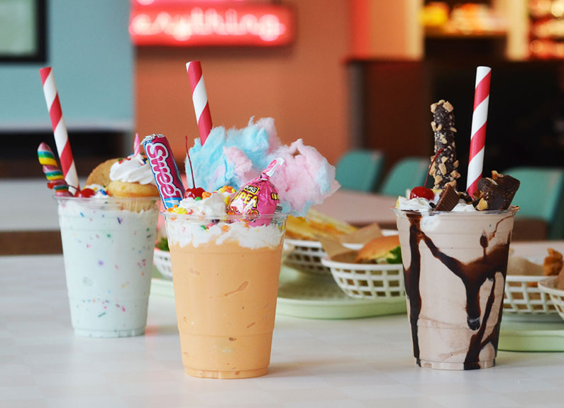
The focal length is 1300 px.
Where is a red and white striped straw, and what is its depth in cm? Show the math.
Pixel: (479, 128)
Endpoints: (472, 196), (484, 67)
Span in the image = sqrt((484 - 472)^2 + (196 - 67)^2) = 130 px
True span: about 10.5 cm
Depth = focal length * true span / span in the image = 1300 * 10.5 / 130 = 105.0 cm
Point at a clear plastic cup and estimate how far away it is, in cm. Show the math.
Pixel: (225, 291)
Endpoints: (223, 216), (228, 377)
Span in the image = sqrt((228 - 223)^2 + (377 - 216)^2) = 161 px
True span: about 12.5 cm
Depth = focal length * true span / span in the image = 1300 * 12.5 / 161 = 100.9 cm
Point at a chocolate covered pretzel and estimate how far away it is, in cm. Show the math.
Pixel: (444, 145)
Endpoints: (442, 99), (444, 187)
Span in the image = sqrt((444 - 442)^2 + (187 - 99)^2) = 88 px
True span: about 7.2 cm
Depth = focal length * true span / span in the image = 1300 * 7.2 / 88 = 106.4 cm
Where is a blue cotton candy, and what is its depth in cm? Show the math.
Pixel: (255, 157)
Endpoints: (192, 147), (338, 184)
Span in the image = sqrt((338 - 192)^2 + (184 - 147)^2) = 151 px
True span: about 12.2 cm
Depth = focal length * true span / span in the image = 1300 * 12.2 / 151 = 105.0 cm
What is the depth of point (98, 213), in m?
1.16
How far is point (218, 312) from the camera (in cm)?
101.7
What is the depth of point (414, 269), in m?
1.05
